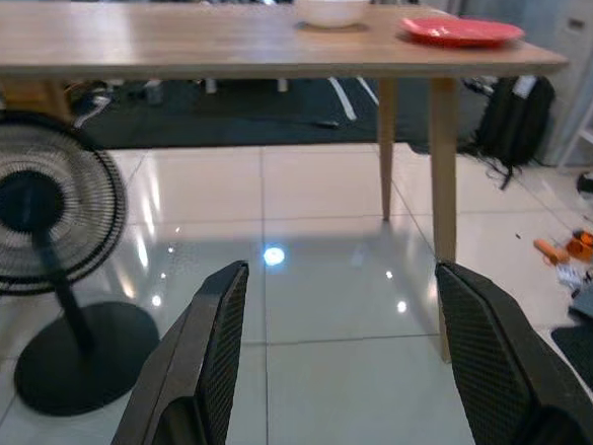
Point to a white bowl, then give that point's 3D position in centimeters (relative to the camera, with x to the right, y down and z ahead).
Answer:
[329,9], at (6.0, -38.5, 73.7)

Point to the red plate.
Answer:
(462, 28)

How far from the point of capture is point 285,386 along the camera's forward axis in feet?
2.90

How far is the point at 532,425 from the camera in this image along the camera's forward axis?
68 mm

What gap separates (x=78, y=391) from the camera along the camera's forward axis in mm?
841

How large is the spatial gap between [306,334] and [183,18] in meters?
0.74

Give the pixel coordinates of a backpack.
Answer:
(505, 136)

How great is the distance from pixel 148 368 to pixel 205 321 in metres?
0.01

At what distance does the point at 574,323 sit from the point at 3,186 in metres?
1.30

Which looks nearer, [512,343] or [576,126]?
[512,343]

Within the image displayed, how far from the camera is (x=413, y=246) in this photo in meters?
1.30

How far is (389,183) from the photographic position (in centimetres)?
132.6

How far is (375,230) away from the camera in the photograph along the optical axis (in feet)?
4.46

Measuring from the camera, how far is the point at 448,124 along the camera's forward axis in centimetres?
75.1

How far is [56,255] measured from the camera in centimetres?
71.3

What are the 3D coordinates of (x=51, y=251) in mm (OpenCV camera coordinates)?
(-426, 51, 711)

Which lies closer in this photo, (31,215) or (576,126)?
(31,215)

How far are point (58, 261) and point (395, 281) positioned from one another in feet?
2.74

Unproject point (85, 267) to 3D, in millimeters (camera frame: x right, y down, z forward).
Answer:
(-385, 81, 748)

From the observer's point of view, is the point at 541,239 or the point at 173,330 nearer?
the point at 173,330
